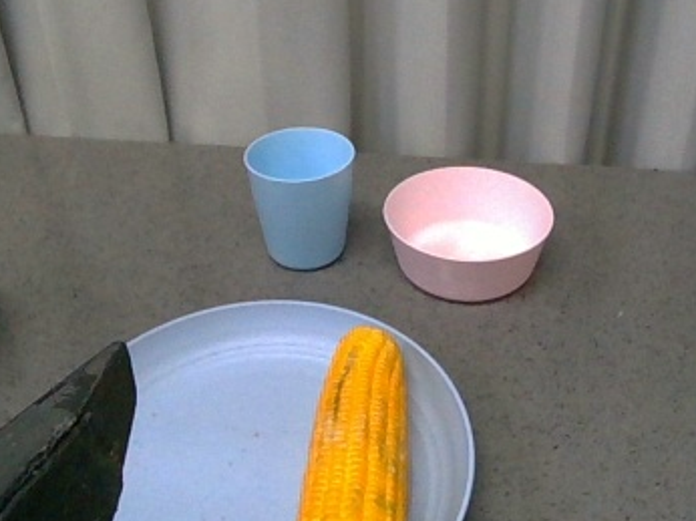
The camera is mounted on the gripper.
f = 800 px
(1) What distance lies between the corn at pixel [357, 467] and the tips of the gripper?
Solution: 28.9 cm
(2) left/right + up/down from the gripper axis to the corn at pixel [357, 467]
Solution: 2.0 cm to the left, 22.8 cm down
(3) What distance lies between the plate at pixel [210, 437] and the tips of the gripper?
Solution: 37.0 cm
